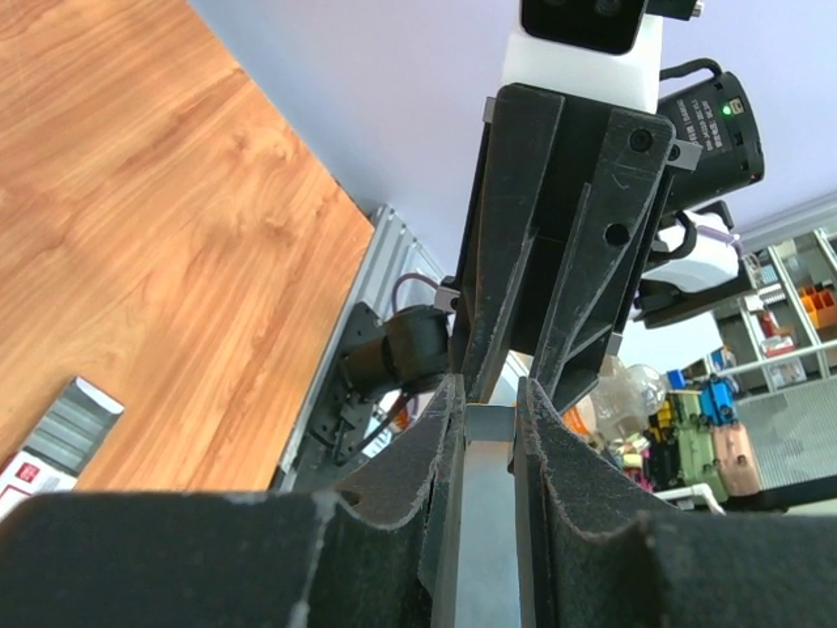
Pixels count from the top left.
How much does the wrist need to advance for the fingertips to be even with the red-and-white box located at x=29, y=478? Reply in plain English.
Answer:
That'd be 0.058 meters.
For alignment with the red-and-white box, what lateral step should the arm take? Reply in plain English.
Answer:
About 0.284 meters to the left.
